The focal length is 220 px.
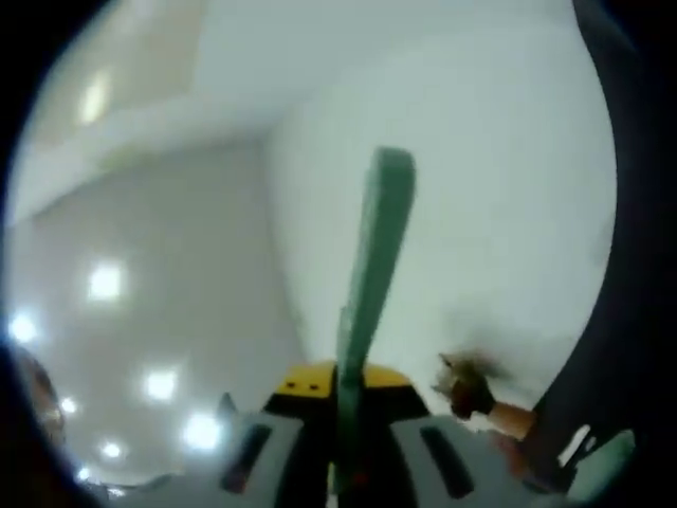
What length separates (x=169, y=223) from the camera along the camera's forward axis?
3.592ft

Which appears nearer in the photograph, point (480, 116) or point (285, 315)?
point (480, 116)

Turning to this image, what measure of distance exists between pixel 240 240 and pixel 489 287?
4.804ft

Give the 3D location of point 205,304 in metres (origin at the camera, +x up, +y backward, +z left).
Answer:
(-0.344, -1.308, 0.998)

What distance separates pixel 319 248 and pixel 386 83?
30.78 inches

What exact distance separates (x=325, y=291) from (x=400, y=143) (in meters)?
0.833

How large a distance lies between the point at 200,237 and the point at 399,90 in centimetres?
139.7

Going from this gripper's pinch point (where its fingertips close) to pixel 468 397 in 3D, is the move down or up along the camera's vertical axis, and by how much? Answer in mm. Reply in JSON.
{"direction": "down", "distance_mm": 314}

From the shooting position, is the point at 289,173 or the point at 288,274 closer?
the point at 289,173

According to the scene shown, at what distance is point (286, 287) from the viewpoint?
168.7cm

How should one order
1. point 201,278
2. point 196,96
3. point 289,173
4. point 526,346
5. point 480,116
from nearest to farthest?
point 480,116
point 526,346
point 196,96
point 289,173
point 201,278

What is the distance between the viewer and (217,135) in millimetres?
1000

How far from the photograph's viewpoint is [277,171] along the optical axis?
1235mm

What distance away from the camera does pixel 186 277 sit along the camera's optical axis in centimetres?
121.0

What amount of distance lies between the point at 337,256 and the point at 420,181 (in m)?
0.526

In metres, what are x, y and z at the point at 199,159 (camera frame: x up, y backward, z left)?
(0.642, -1.141, 0.990)

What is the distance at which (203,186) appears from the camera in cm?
119.9

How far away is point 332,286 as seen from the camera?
42.39 inches

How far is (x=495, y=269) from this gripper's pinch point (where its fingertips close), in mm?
462

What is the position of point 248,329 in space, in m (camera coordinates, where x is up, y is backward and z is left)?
(-0.573, -1.525, 0.768)

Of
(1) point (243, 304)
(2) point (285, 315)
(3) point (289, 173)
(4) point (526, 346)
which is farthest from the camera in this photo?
(2) point (285, 315)

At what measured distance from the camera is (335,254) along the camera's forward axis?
97.6cm

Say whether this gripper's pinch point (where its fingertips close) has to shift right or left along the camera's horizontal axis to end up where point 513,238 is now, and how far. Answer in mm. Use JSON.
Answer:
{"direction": "right", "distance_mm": 351}

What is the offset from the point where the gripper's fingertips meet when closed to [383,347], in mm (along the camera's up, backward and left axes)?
(-343, -766, -143)

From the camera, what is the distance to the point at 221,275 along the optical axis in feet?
4.486

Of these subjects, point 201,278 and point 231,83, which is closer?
point 231,83

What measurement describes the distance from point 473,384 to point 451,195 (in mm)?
496
